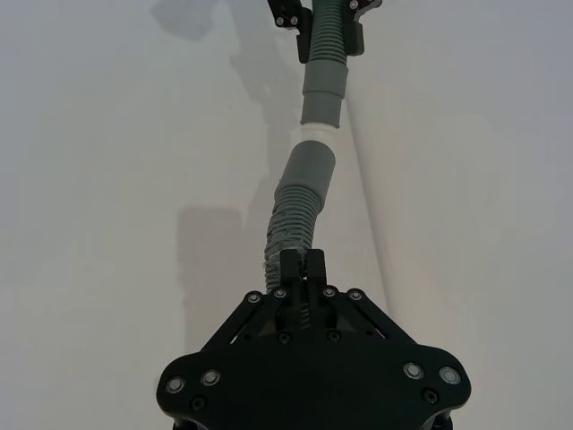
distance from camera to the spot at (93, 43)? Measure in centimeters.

31.2 centimeters

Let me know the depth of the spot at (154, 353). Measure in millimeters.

237 millimeters

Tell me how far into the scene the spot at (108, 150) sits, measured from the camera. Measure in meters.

0.277 meters

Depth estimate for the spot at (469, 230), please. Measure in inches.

14.5 inches

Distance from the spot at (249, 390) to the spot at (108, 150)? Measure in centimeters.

24.0 centimeters

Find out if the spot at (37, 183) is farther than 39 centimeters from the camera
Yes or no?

No

